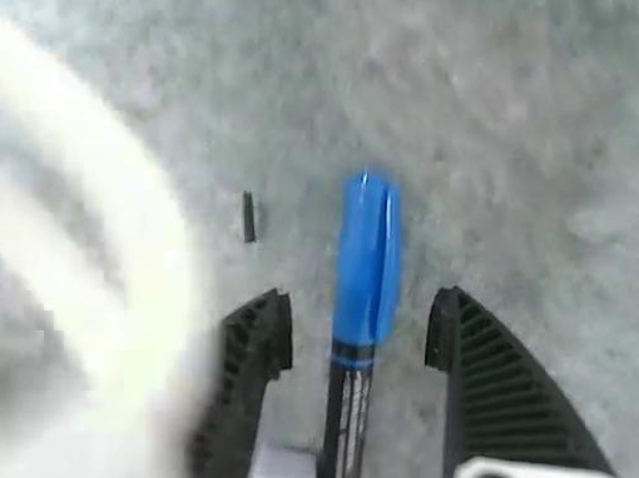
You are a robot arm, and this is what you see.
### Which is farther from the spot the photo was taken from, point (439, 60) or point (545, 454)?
Point (439, 60) is further.

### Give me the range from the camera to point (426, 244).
13.7 centimetres or so.

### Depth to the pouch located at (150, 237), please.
About 14.2 centimetres from the camera.

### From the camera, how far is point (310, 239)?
The camera is 13.9 centimetres from point (310, 239).

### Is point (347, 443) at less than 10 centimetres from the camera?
No

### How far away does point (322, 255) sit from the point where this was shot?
It's roughly 13.9 centimetres from the lens.

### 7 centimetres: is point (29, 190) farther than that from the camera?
Yes

